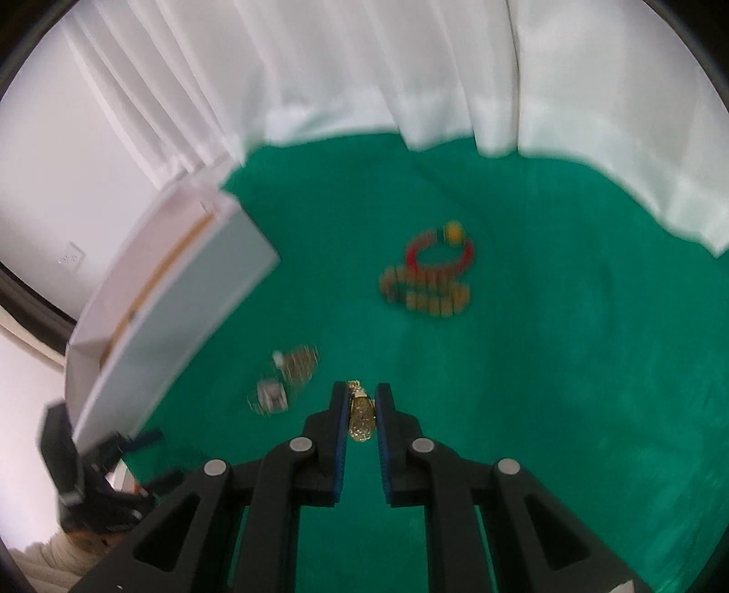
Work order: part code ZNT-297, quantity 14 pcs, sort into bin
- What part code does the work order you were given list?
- ZNT-297
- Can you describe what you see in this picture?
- Dark gripper jaws are positioned around a small gold-coloured item above a green surface, with some bracelet-like pieces, a white bin, a white curtain and a second dark gripper also in view.
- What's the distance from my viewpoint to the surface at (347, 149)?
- 433 mm.
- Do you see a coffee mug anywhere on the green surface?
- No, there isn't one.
